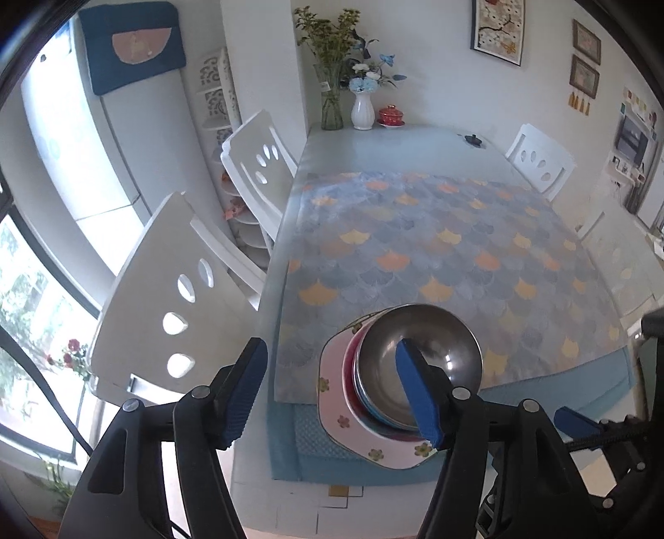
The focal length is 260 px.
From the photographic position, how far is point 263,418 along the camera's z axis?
285mm

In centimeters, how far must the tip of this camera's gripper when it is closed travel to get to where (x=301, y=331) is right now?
23.5

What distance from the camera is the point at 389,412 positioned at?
0.176 meters

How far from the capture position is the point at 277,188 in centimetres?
69.3

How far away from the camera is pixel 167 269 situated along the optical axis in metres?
0.321

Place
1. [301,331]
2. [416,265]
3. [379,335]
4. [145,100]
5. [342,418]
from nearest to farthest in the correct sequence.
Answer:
[379,335] → [342,418] → [301,331] → [416,265] → [145,100]

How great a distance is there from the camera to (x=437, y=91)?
2.587ft

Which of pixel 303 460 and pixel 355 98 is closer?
pixel 303 460

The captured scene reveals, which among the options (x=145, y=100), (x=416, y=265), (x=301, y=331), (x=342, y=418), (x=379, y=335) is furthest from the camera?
(x=145, y=100)

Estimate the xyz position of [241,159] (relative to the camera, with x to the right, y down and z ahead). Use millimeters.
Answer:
(-207, -275, 530)

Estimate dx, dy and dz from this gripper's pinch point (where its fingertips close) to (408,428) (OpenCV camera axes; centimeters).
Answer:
(6.1, 8.4, 3.5)

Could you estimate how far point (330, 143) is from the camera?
31.37 inches

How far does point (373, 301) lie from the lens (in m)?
0.383

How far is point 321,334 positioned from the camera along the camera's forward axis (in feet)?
1.161

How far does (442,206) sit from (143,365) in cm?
63.5

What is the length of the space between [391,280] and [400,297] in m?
0.035

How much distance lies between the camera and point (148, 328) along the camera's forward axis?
10.57 inches

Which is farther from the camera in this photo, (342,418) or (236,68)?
(236,68)

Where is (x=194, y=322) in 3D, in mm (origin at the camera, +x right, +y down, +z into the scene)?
(-216, 74, 361)

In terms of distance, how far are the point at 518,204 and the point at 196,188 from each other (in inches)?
49.64

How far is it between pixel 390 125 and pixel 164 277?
3.125ft

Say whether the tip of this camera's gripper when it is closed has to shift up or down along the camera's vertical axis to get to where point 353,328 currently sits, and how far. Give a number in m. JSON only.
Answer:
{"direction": "down", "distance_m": 0.028}

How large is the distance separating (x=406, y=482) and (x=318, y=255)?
1.259 ft

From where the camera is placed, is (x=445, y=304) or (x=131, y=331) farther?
(x=445, y=304)

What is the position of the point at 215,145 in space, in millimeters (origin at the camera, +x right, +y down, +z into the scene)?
(-533, -612, 994)

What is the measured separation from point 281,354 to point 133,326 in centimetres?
20.5

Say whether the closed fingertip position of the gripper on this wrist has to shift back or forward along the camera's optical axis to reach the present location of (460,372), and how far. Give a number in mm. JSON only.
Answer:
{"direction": "forward", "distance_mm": 75}
